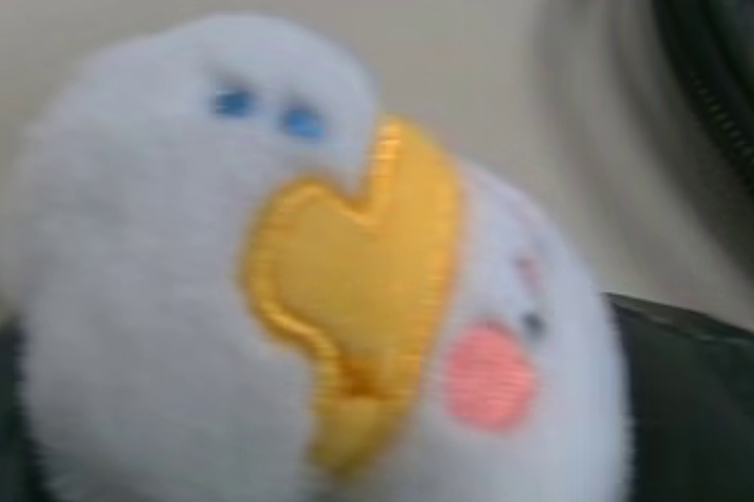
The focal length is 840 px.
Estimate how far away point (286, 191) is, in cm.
7.1
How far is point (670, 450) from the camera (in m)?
0.079
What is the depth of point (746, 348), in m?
0.077
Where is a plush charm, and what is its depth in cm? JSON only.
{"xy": [322, 352], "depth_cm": 6.9}
